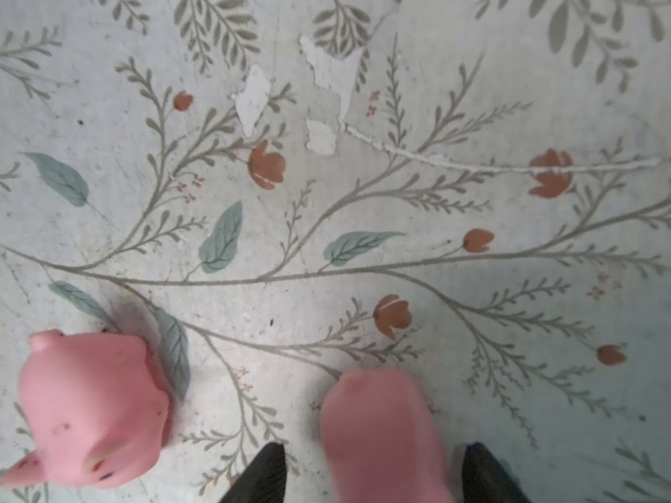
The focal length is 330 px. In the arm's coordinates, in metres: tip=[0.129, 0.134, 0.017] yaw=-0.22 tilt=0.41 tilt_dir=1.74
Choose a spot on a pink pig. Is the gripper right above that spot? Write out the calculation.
Pink pig: at (93, 399)
Spot straight below the gripper: (376, 438)
Offset right in the image ≈ -0.077 m
Offset up in the image ≈ 0.016 m
Image right, in the arm's axes = (cos(yaw), sin(yaw)) = (cos(-0.22), sin(-0.22)) = (0.976, -0.218)
Image up, in the arm's axes = (-sin(yaw), cos(yaw)) = (0.218, 0.976)
Move = offset right * image right + offset up * image up = -0.077 * (0.976, -0.218) + 0.016 * (0.218, 0.976) = (-0.072, 0.032) m
New position = tip + move = (0.129, 0.134) + (-0.072, 0.032) = (0.057, 0.166) m
Distance to move = sqrt((-0.072)^2 + 0.032^2) = 0.079 m
Lined up (within 0.02 m)? 0.079 >= 0.02, so no
